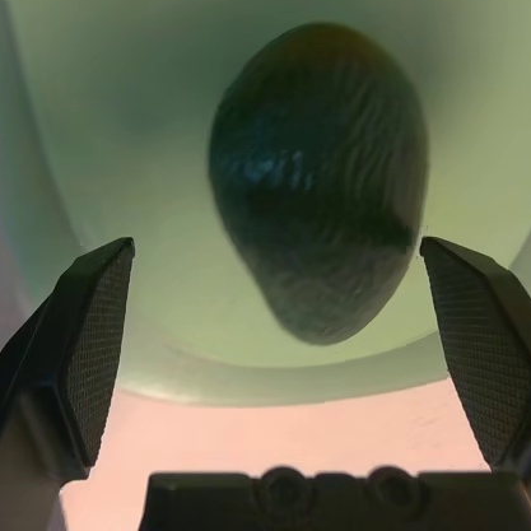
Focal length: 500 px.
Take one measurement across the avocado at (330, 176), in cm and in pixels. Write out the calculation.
Physical size ≈ 6.0 cm
Opposite edges: (228, 236), (425, 122)
Apparent size = √((425 − 228)² + (236 − 122)²) = 228 px
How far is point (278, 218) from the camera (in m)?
0.123
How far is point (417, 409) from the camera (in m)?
0.195
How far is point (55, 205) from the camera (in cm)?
16.5
